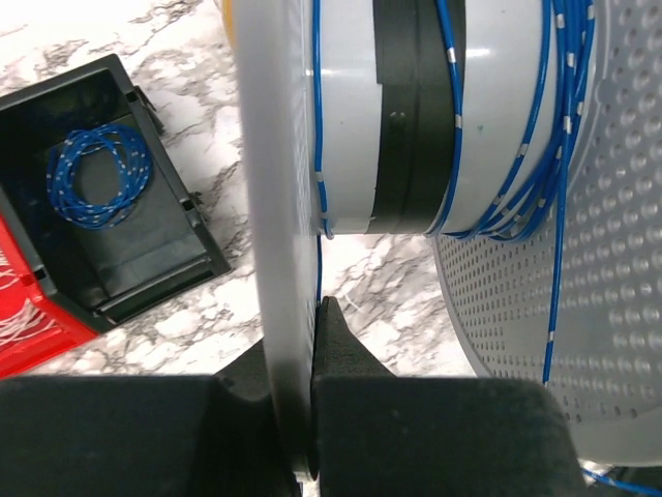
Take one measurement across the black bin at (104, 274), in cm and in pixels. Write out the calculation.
True span ≈ 18.3 cm
Edge pixels: (40, 83), (147, 308)
Span in pixels = √((147 - 40)² + (308 - 83)²) = 249 px
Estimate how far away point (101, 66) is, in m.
0.29
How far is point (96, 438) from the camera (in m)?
0.03
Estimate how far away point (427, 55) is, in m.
0.08
